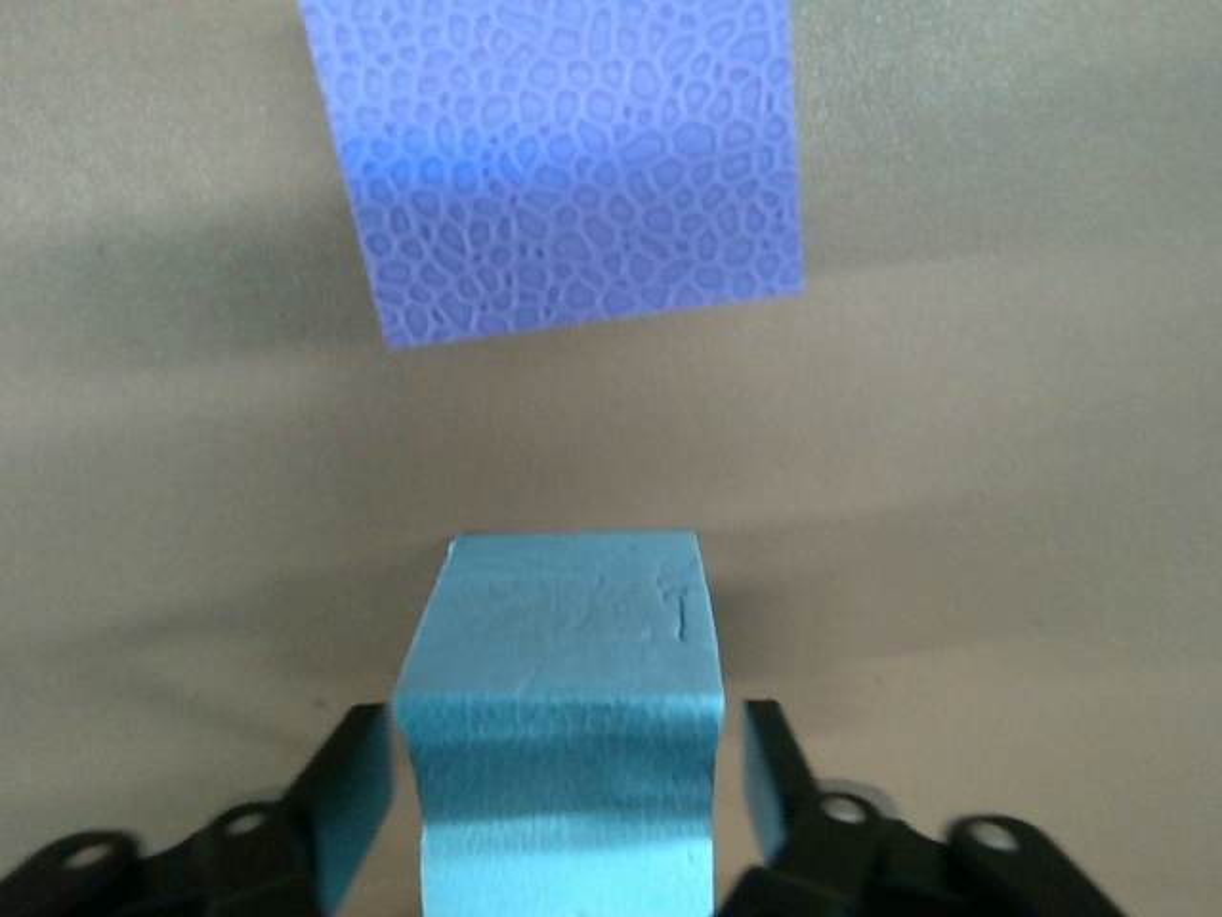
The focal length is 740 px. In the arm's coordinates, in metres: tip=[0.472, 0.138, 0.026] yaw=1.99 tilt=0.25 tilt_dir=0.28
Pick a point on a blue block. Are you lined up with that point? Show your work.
Blue block: at (564, 765)
Where the gripper would land: (567, 730)
Offset right in the image ≈ 0.003 m
Offset up in the image ≈ 0.016 m (measured parallel to the ground, though from here the point appears below the landing spot)
Image right, in the arm's axes = (cos(yaw), sin(yaw)) = (cos(1.99), sin(1.99)) = (-0.407, 0.913)
Image up, in the arm's axes = (-sin(yaw), cos(yaw)) = (-0.913, -0.407)
Move = offset right × image right + offset up × image up = 0.003 × (-0.407, 0.913) + 0.016 × (-0.913, -0.407) = (-0.016, -0.004) m
Goal = tip + move = (0.472, 0.138) + (-0.016, -0.004) = (0.456, 0.134) m
Length of the move = √((-0.016)² + (-0.004)²) = 0.016 m
Lined up (within 0.02 m)? 0.016 < 0.02, so yes
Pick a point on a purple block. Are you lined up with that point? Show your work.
Purple block: at (564, 163)
Where the gripper would land: (567, 730)
Offset right in the image ≈ 0.006 m
Offset up in the image ≈ 0.117 m
Image right, in the arm's axes = (cos(yaw), sin(yaw)) = (cos(1.99), sin(1.99)) = (-0.407, 0.913)
Image up, in the arm's axes = (-sin(yaw), cos(yaw)) = (-0.913, -0.407)
Move = offset right × image right + offset up × image up = 0.006 × (-0.407, 0.913) + 0.117 × (-0.913, -0.407) = (-0.109, -0.042) m
Goal = tip + move = (0.472, 0.138) + (-0.109, -0.042) = (0.363, 0.096) m
Length of the move = √((-0.109)² + (-0.042)²) = 0.117 m
Lined up (within 0.02 m)? 0.117 ≥ 0.02, so no
